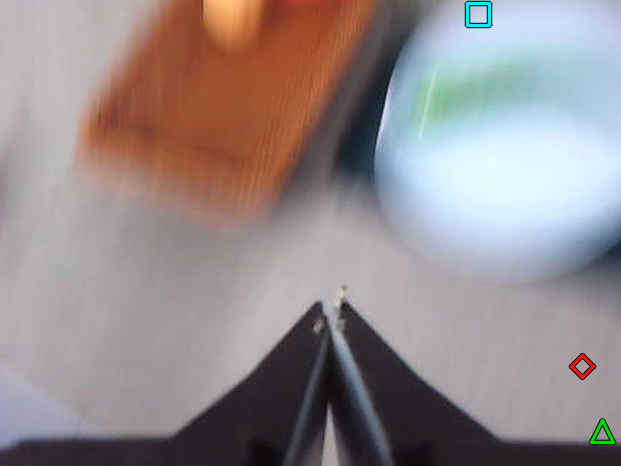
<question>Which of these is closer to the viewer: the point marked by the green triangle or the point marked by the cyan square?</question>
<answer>the point marked by the green triangle</answer>
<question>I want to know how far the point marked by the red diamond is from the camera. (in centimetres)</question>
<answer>38.9 cm</answer>
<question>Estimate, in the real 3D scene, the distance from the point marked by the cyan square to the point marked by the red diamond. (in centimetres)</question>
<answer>27.9 cm</answer>
